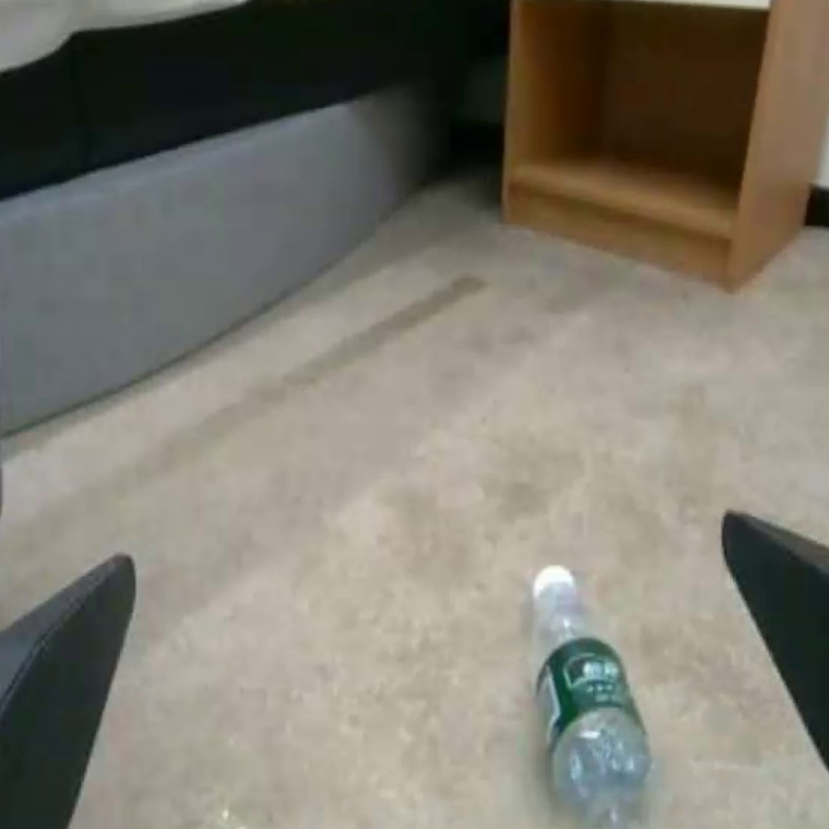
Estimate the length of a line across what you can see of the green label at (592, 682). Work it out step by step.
True span ≈ 5.2 cm
Endpoints: (540, 701), (624, 672)
Span in pixels = √((624 - 540)² + (701 - 672)²) = 89 px
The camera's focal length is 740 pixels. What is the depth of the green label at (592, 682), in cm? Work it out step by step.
Distance = focal length × true span / span in pixels = 740 × 5.2 / 89 = 43.2 cm
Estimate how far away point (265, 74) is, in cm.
92.1
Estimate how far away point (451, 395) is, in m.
0.839
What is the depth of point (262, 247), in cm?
97.3
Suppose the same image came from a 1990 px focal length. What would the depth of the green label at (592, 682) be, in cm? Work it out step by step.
Distance = focal length × true span / span in pixels = 1990 × 5.2 / 89 = 116.3 cm
